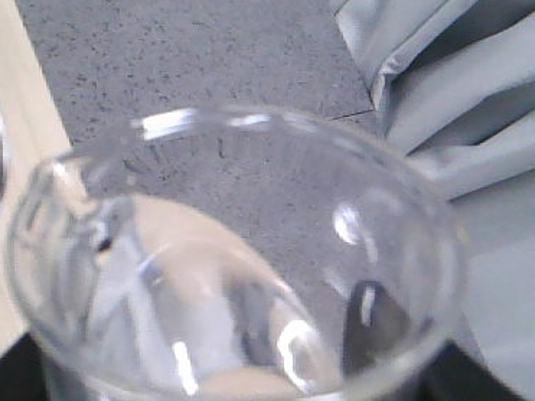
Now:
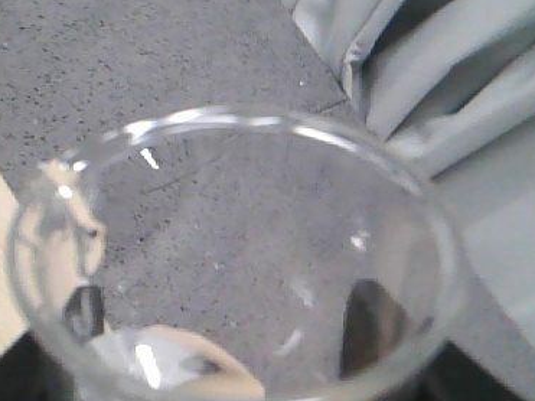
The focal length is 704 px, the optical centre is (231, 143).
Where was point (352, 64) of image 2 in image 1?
[386, 76]
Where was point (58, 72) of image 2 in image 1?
[116, 23]
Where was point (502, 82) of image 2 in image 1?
[531, 120]
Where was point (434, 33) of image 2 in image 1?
[474, 60]
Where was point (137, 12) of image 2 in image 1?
out of view
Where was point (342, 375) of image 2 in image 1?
moved
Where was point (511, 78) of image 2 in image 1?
out of view
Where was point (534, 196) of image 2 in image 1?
out of view
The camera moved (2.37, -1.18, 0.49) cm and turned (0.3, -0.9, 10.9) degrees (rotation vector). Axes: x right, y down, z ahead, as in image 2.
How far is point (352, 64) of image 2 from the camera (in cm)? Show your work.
In image 1: (386, 76)
Lens distortion: small
With the camera's turn undone = (386, 76) rotated by (-0.3, 0.9, -10.9) degrees = (382, 50)
Parallax in x = 382 − 352 = 30 px
Pixels from centre = 382 − 231 = 151 px
Depth = (focal length × move right − pixels from centre × move ahead) / parallax = (704 × 2.37 − 151 × 0.49) / 30 = (1668.48 − 73.99) / 30 = 1594.49 / 30 = 53.1 cm
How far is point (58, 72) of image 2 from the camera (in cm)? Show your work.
In image 1: (116, 23)
Lens distortion: small
With the camera's turn undone = (116, 23) rotated by (-0.3, 0.9, -10.9) degrees = (107, 50)
Parallax in x = 107 − 58 = 49 px
Pixels from centre = 107 − 231 = -124 px
Depth = (focal length × move right − pixels from centre × move ahead) / parallax = (704 × 2.37 − (-124) × 0.49) / 49 = (1668.48 − (-60.76)) / 49 = 1729.24 / 49 = 35.3 cm
